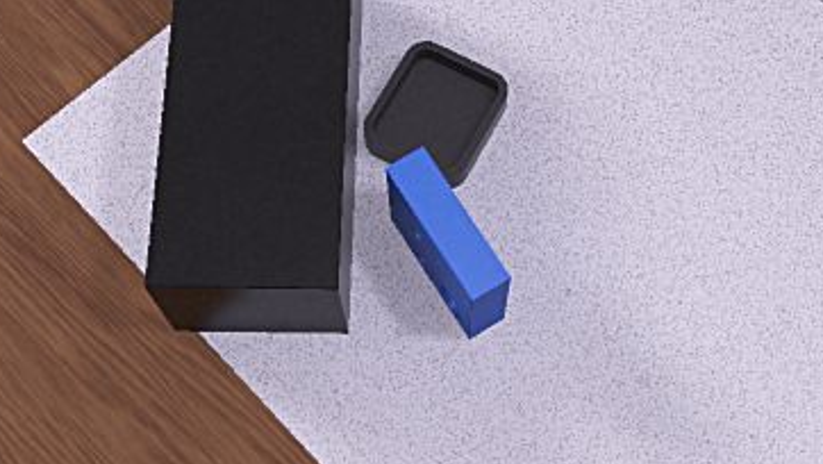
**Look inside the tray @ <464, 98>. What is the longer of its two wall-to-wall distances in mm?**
68

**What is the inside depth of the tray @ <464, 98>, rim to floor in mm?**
14

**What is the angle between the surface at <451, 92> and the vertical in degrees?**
90

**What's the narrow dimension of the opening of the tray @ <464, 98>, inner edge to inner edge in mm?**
59

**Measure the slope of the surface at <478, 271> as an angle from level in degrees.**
0

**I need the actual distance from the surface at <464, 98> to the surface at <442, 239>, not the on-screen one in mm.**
141

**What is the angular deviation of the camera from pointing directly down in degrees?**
21

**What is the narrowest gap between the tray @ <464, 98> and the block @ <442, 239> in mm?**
10

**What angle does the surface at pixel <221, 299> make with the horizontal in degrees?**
90

